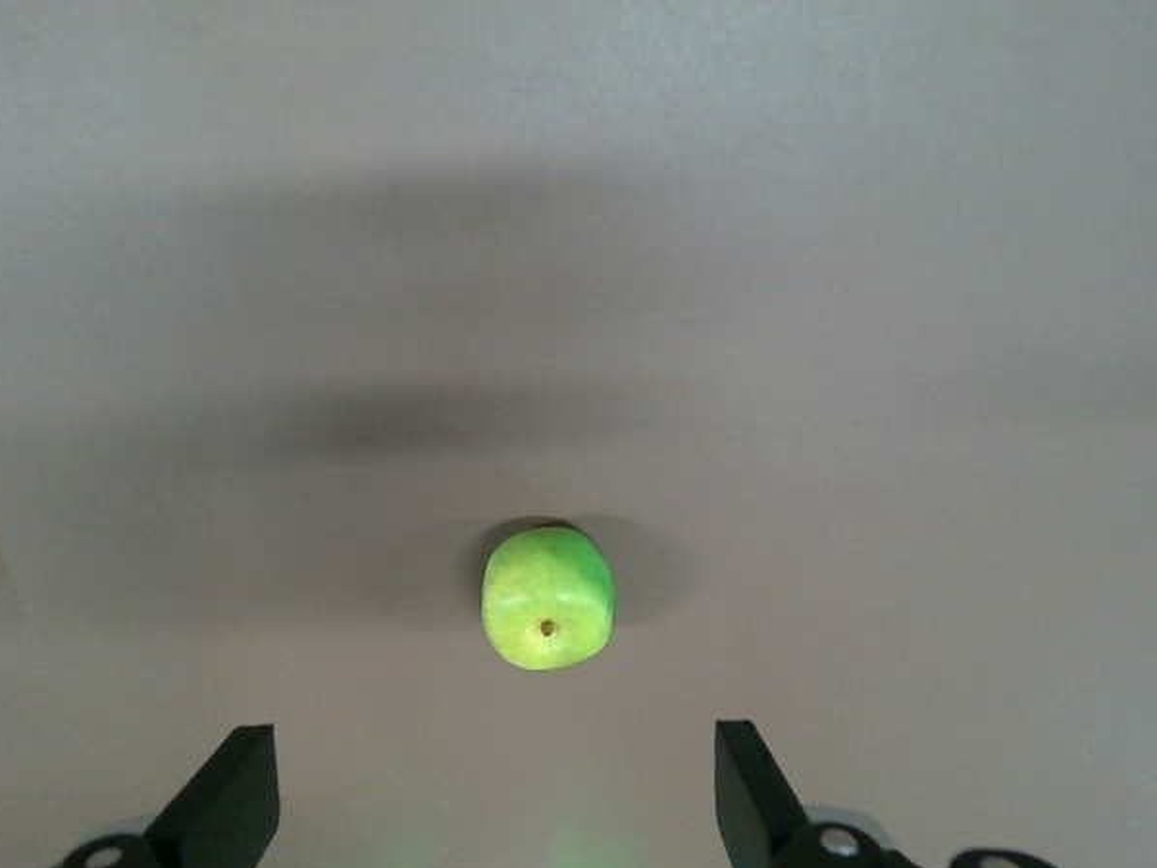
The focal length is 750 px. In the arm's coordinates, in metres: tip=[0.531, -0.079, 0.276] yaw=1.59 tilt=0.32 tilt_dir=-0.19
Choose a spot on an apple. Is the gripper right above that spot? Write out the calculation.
Apple: pixel (547, 591)
Spot straight below the gripper: (553, 366)
Error right in the image ≈ 0.000 m
Error up in the image ≈ -0.110 m
Image right, in the arm's axes = (cos(yaw), sin(yaw)) = (cos(1.59), sin(1.59)) = (-0.019, 1.000)
Image up, in the arm's axes = (-sin(yaw), cos(yaw)) = (-1.000, -0.019)
Move = error right · image right + error up · image up = 0.000 · (-0.019, 1.000) + (-0.110) · (-1.000, -0.019) = (0.110, 0.002) m
New position = tip + move = (0.531, -0.079) + (0.110, 0.002) = (0.641, -0.077) m
Length of the move = √(0.110² + 0.002²) = 0.110 m
Lined up (within 0.02 m)? 0.110 ≥ 0.02, so no
